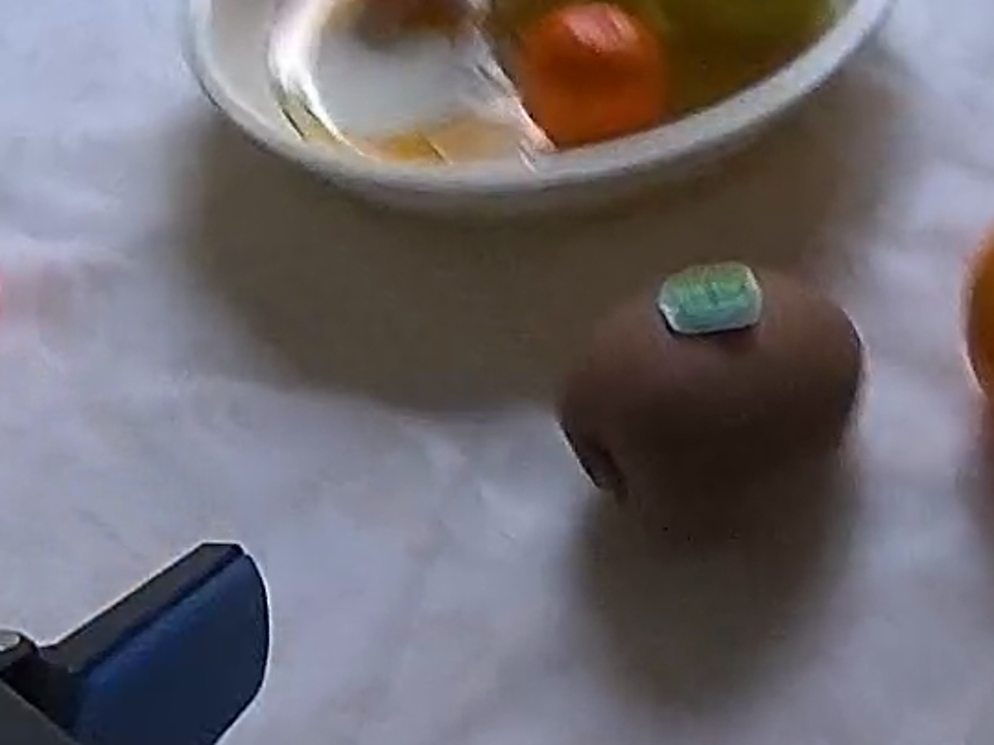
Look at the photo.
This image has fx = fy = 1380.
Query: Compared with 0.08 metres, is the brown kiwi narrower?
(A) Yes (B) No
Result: (A) Yes
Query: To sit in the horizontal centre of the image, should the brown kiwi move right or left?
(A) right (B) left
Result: (B) left
